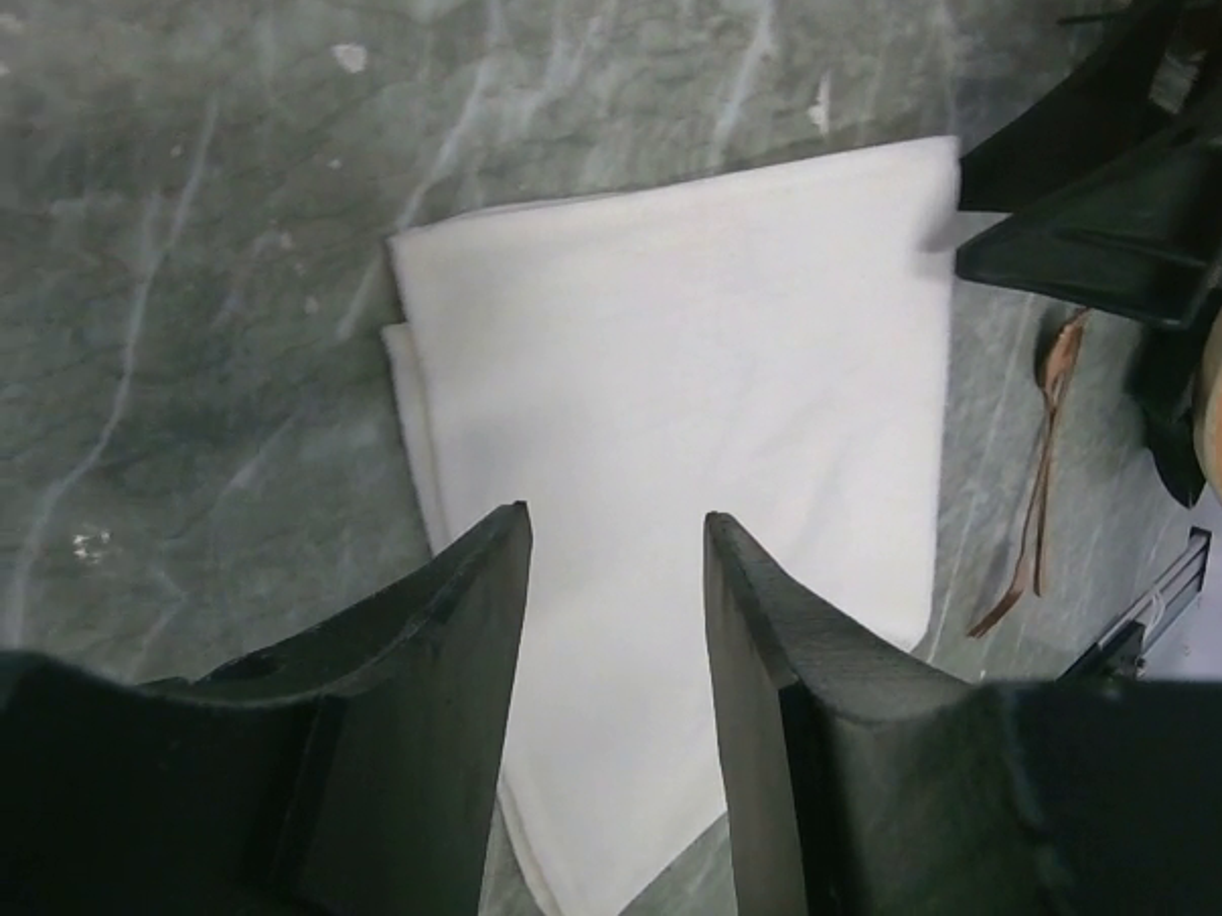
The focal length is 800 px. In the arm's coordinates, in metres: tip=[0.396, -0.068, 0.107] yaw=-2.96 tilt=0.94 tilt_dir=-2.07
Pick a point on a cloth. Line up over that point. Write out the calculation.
Cloth: pixel (633, 363)
Spot straight below the gripper: (409, 445)
Gap right in the image ≈ 0.078 m
Gap up in the image ≈ 0.017 m
Image right, in the arm's axes = (cos(yaw), sin(yaw)) = (cos(-2.96), sin(-2.96)) = (-0.984, -0.181)
Image up, in the arm's axes = (-sin(yaw), cos(yaw)) = (0.181, -0.984)
Move = gap right × image right + gap up × image up = 0.078 × (-0.984, -0.181) + 0.017 × (0.181, -0.984) = (-0.074, -0.031) m
Target = tip + move = (0.396, -0.068) + (-0.074, -0.031) = (0.322, -0.099) m
Length of the move = √((-0.074)² + (-0.031)²) = 0.080 m
Lined up already (within 0.02 m)? 0.080 ≥ 0.02, so no
